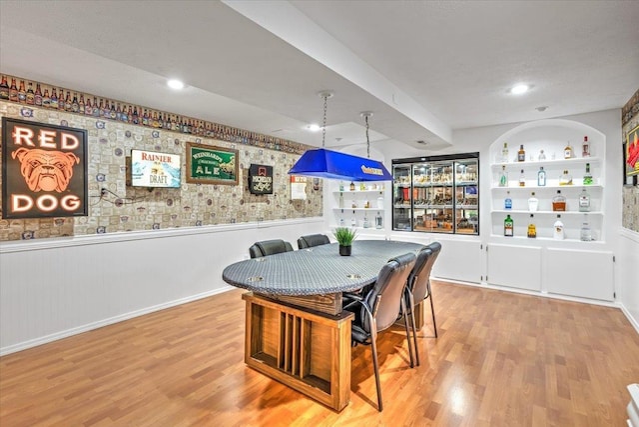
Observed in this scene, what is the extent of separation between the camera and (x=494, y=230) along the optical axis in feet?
16.4

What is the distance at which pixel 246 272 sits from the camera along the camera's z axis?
93.6 inches

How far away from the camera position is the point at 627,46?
2305 millimetres

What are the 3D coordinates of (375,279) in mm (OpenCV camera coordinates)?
(402, 470, 2277)

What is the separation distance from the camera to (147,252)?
3.86 m

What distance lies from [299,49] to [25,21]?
1413 mm

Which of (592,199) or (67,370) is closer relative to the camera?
(67,370)

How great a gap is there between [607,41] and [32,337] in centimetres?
532

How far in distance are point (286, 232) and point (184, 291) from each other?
6.90 feet

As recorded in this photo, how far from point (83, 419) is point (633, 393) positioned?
271cm

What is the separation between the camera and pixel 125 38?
1800mm

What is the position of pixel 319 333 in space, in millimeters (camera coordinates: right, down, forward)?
(-4, 861, 2295)

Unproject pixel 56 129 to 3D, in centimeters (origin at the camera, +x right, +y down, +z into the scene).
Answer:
(-252, -80, 305)

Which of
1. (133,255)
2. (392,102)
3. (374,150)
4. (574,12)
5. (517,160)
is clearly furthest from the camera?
(374,150)

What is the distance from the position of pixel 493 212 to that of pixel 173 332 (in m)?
4.69

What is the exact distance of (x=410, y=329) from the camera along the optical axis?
3270mm

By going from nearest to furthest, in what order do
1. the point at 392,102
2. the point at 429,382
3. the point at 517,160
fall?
the point at 429,382 < the point at 392,102 < the point at 517,160

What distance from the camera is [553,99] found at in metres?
3.52

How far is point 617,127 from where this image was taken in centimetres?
399

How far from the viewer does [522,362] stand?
8.74ft

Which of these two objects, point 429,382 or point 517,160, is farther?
point 517,160

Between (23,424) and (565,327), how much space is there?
466 centimetres

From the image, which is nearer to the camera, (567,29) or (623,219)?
(567,29)
